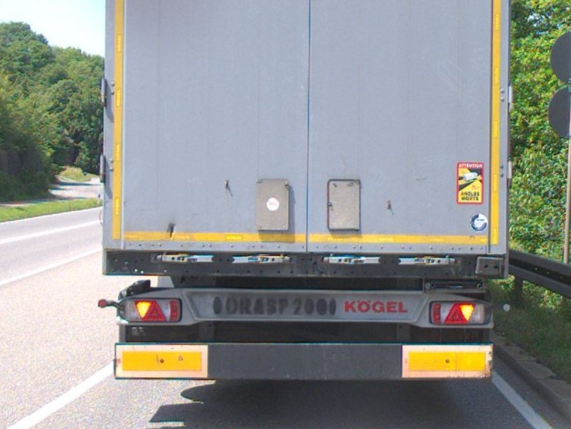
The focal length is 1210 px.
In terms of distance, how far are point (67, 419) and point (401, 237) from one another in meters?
2.52

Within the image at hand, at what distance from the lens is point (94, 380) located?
977 cm

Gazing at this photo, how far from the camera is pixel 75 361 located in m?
10.9

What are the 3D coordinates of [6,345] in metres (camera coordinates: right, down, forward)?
(-2.68, 1.20, 11.90)

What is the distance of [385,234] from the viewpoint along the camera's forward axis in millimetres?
7495

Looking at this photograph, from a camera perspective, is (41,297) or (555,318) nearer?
(555,318)

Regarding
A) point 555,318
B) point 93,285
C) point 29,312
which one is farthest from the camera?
point 93,285

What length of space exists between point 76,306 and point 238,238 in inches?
340

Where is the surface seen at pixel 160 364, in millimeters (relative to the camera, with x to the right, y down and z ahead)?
(-774, 891, 7672)

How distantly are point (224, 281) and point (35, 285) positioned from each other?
11.4 metres

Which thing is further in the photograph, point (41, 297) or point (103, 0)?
point (41, 297)

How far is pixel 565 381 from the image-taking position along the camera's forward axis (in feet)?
30.3

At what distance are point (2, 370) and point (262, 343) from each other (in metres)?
2.80

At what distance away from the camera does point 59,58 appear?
299 inches

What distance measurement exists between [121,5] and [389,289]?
3.03 m

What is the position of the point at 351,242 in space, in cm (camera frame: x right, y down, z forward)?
(41, 17, 748)

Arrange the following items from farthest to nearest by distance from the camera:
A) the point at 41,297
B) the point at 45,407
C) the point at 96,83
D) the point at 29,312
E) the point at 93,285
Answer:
1. the point at 93,285
2. the point at 41,297
3. the point at 29,312
4. the point at 45,407
5. the point at 96,83

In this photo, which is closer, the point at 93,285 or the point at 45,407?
the point at 45,407

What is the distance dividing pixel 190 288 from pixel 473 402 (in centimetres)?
291

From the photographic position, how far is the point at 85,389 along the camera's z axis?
30.7ft

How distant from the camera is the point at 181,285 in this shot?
9924mm

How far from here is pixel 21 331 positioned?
511 inches

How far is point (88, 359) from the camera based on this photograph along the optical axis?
11.0 meters
